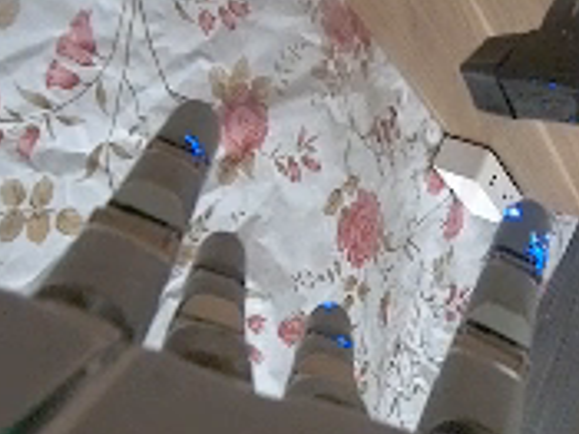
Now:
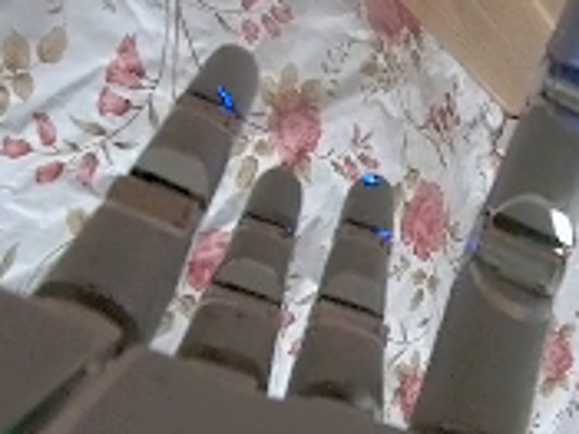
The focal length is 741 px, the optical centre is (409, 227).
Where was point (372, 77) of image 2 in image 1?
[321, 81]
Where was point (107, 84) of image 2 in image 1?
[57, 57]
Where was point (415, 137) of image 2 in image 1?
[357, 145]
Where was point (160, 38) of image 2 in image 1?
[115, 16]
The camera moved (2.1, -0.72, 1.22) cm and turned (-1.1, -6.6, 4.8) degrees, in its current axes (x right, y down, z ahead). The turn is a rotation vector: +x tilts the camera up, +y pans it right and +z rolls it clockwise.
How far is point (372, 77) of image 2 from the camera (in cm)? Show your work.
In image 1: (321, 81)
Lens distortion: small, but non-square pixels can throw off triangulation
Depth ≈ 69.7 cm
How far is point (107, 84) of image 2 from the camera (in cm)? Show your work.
In image 1: (57, 57)
Lens distortion: small, but non-square pixels can throw off triangulation
Depth ≈ 52.3 cm
